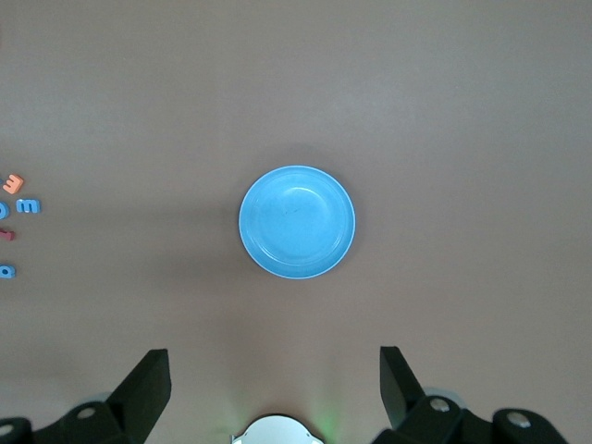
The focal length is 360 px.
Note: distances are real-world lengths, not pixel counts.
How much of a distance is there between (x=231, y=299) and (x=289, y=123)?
0.33 m

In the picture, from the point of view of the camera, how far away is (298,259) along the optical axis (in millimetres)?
641

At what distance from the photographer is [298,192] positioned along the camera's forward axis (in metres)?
0.62

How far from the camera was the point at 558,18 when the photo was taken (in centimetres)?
55.3

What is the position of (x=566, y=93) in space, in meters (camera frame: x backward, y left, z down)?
(-0.574, -0.435, -0.210)

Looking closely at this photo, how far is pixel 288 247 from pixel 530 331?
1.570 ft

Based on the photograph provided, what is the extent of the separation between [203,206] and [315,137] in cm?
23.0

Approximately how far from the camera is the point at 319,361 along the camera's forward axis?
68.8 cm

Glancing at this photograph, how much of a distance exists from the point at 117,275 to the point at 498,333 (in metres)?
0.72

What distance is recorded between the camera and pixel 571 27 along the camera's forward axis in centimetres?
55.5

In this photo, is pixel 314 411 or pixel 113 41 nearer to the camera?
pixel 113 41

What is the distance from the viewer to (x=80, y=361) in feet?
2.31

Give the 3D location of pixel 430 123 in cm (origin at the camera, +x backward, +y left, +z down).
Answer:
(-59.1, -22.0, -16.6)

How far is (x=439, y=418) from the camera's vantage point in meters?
0.10

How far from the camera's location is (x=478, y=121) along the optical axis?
23.15 inches

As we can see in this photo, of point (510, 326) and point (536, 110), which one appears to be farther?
point (510, 326)

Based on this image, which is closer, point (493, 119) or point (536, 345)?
point (493, 119)
